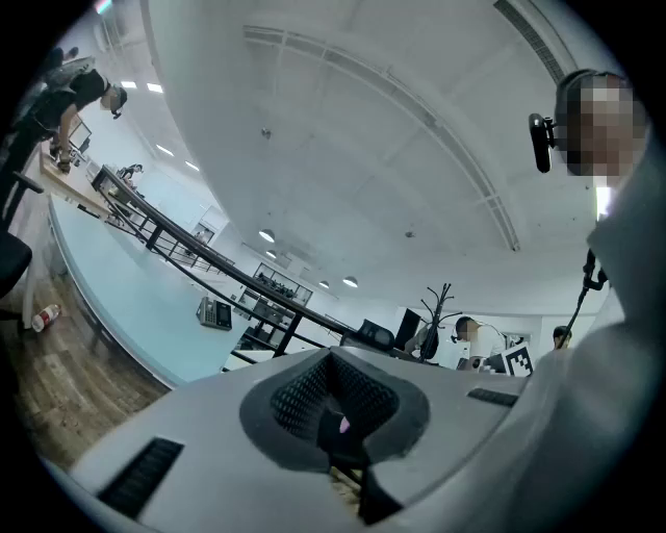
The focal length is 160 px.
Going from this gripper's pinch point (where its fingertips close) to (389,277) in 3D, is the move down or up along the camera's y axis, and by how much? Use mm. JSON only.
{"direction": "down", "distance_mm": 337}

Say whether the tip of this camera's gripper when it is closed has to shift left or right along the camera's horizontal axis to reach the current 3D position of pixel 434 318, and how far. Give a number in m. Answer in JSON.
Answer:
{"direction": "right", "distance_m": 0.870}

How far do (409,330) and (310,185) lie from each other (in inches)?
194.34

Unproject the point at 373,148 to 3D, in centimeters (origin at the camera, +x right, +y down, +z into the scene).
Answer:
(64.8, -190.5, 216.3)

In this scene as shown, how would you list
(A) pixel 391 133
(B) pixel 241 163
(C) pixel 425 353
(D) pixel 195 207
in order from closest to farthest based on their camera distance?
(C) pixel 425 353, (A) pixel 391 133, (B) pixel 241 163, (D) pixel 195 207

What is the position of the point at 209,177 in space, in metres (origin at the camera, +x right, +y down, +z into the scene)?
(-2.670, -1.920, 2.632)

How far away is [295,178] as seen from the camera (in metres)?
3.33

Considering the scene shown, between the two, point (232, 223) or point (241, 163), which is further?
point (232, 223)

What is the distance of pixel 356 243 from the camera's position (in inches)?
174.54

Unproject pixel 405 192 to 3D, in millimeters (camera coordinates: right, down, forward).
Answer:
(1320, -1352, 2578)

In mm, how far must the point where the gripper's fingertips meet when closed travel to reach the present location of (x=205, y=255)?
1306

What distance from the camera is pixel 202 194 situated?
4403 millimetres

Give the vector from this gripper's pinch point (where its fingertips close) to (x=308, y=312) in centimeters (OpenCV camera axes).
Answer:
(-20.2, 31.9, 110.2)

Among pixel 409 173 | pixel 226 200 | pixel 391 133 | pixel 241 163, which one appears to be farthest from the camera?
pixel 226 200

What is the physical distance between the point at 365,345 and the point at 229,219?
17.922 ft

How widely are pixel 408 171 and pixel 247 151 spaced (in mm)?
3309

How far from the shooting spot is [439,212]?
2562 millimetres

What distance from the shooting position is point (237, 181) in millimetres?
3436

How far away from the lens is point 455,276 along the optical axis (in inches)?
142.92

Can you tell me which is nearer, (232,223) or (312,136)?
(312,136)

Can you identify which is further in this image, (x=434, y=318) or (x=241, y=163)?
(x=241, y=163)

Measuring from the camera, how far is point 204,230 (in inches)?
174.49

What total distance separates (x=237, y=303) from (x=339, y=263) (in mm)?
4867

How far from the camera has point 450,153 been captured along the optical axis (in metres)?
1.57

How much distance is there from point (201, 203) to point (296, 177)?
13.062ft

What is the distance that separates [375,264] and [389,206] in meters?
2.26

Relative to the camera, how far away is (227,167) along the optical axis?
2.75 meters
